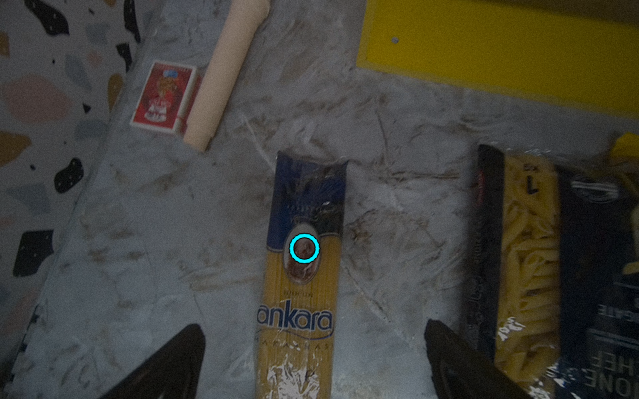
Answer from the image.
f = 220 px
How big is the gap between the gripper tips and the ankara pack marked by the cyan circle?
131 millimetres
